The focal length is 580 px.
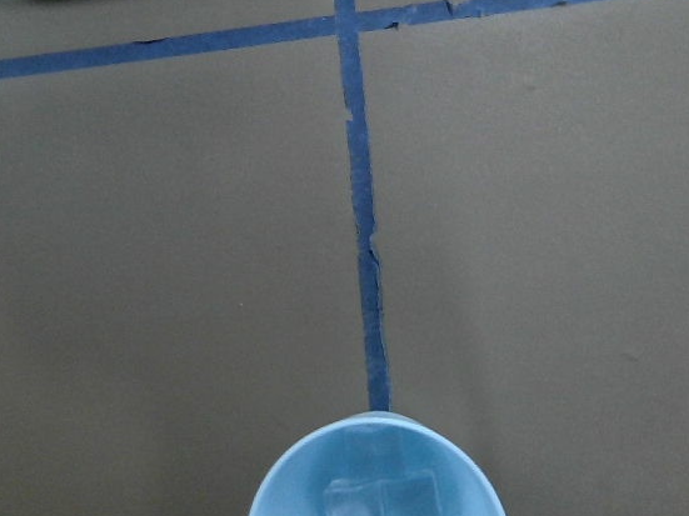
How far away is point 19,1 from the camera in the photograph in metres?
0.285

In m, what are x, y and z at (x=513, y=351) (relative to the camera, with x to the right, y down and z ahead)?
(0.073, 0.040, 0.250)

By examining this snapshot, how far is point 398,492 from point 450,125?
0.161 meters

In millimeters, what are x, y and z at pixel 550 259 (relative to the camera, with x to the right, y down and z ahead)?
(90, 1, 253)

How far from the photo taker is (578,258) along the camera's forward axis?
0.252m

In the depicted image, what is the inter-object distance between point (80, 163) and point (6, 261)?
0.191 ft

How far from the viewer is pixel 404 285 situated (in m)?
0.256

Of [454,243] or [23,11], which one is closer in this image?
[454,243]

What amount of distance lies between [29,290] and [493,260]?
0.214 metres

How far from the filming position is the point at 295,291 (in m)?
0.260

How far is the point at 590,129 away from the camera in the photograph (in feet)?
0.846

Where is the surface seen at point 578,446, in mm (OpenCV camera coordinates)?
(98, 79, 244)

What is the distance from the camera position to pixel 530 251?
25.4 cm

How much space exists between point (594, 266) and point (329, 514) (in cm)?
15.3

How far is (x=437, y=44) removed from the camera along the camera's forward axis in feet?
0.877

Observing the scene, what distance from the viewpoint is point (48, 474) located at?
25.9 cm

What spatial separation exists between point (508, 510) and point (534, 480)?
1.7 centimetres

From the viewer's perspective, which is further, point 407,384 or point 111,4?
point 111,4

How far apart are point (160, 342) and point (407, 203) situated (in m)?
0.129

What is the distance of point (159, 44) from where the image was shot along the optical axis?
0.910ft
